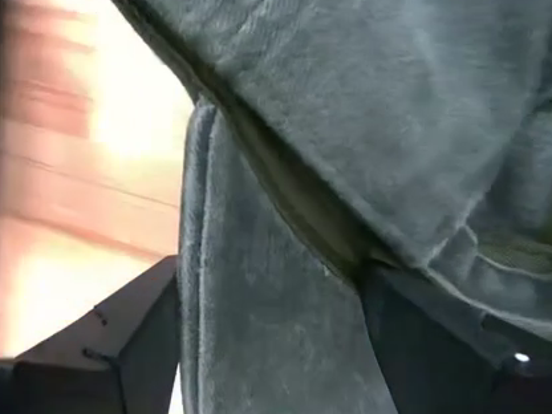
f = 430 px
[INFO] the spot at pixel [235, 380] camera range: 10.5 cm
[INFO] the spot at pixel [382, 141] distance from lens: 10.1 cm
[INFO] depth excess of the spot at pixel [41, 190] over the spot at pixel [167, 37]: 5.8 cm
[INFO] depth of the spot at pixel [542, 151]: 11.0 cm
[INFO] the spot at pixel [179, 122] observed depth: 12.9 cm
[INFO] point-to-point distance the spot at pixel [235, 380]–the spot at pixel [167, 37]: 8.1 cm
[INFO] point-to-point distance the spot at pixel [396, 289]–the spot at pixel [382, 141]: 3.4 cm
